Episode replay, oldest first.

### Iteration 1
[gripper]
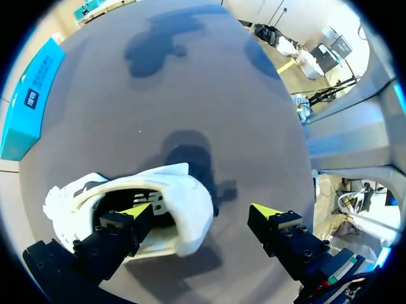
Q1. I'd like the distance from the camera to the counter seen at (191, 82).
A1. Around 20.4 centimetres.


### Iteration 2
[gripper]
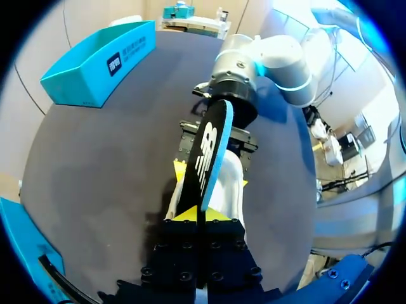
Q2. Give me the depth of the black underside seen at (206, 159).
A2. The depth is 10.3 centimetres.

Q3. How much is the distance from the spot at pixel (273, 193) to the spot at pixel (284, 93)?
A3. Around 22.9 centimetres.

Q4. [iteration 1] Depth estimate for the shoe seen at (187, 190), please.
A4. That's 9.8 centimetres.

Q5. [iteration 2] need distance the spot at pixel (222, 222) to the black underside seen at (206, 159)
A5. That's roughly 4.9 centimetres.

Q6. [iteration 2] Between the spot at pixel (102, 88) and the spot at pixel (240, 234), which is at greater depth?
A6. That's the spot at pixel (102, 88).

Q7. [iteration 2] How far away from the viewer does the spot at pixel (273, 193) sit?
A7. 25.7 centimetres, roughly.

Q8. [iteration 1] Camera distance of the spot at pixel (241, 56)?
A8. Roughly 22.5 centimetres from the viewpoint.

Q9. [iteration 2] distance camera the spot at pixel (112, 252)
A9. Somewhere near 15.7 centimetres.

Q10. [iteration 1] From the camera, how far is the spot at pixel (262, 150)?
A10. It's roughly 20.5 centimetres from the lens.

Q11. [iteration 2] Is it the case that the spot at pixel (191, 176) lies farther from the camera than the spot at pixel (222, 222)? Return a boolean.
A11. true

